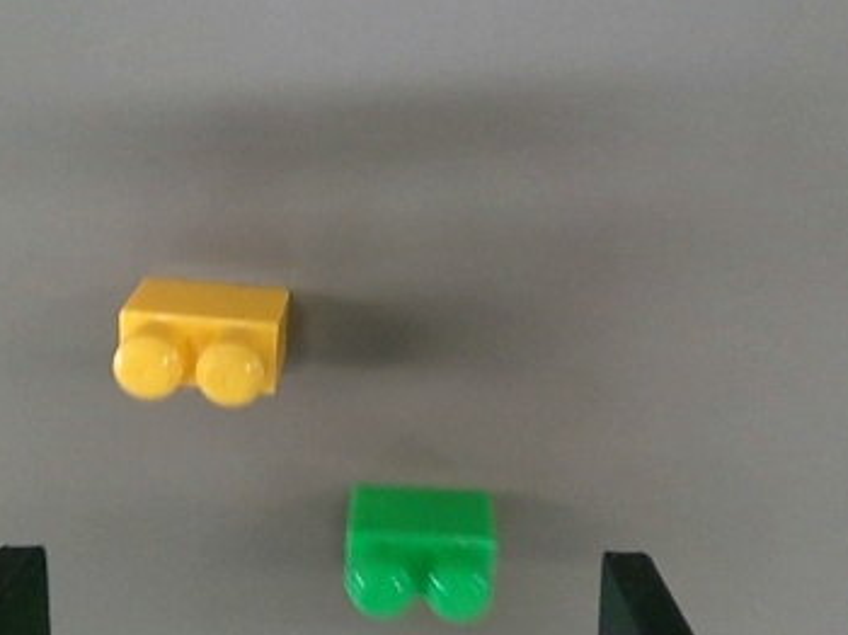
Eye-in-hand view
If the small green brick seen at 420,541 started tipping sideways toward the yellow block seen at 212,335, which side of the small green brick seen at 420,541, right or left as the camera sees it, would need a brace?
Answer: left
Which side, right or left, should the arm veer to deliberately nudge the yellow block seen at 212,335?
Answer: left
